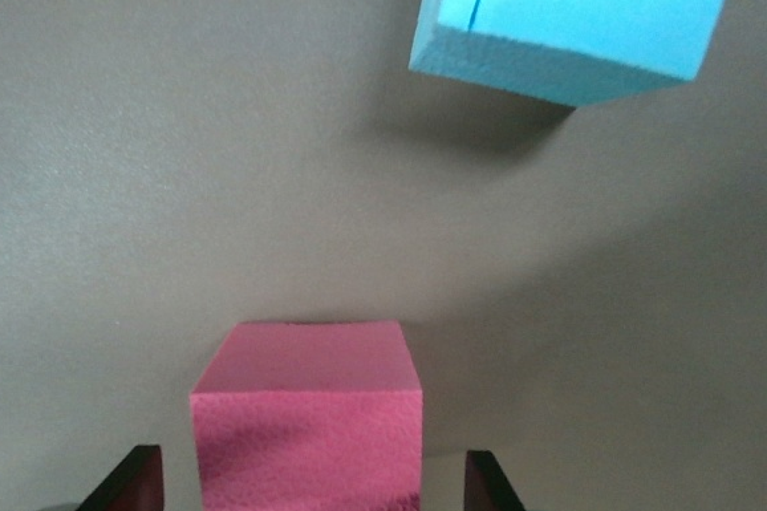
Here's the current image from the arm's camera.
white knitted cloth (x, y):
No white knitted cloth visible
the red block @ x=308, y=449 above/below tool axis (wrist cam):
Up by 0.021 m
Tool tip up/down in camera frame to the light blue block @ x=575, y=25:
Up
